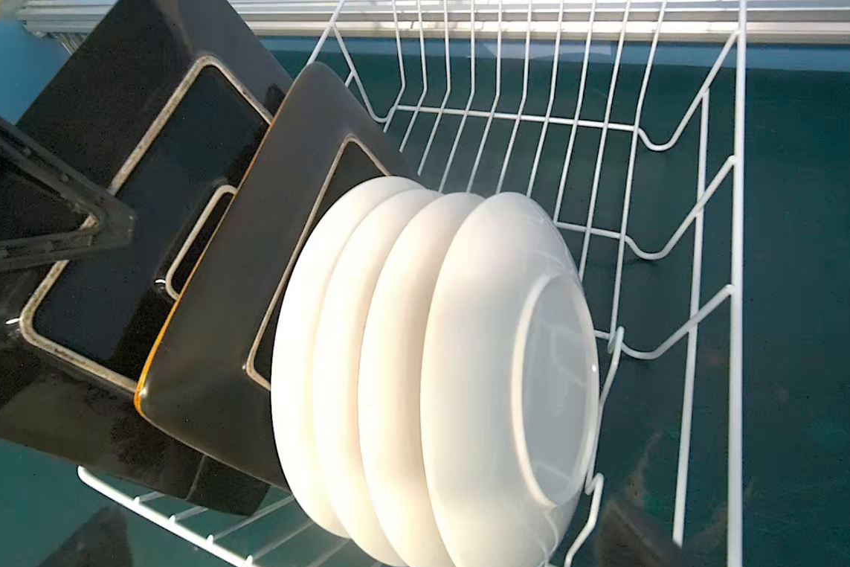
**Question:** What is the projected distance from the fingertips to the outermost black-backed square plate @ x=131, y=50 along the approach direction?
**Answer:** 17.3 cm.

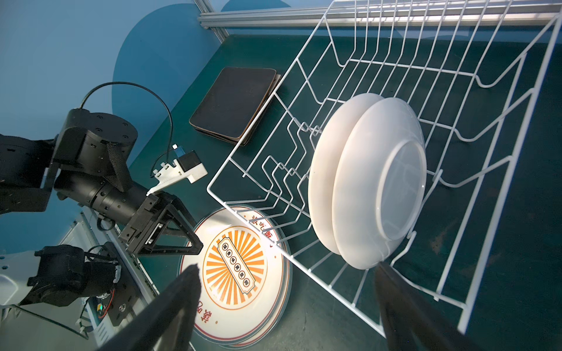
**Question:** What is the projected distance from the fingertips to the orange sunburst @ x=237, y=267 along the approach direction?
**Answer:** 17.6 cm.

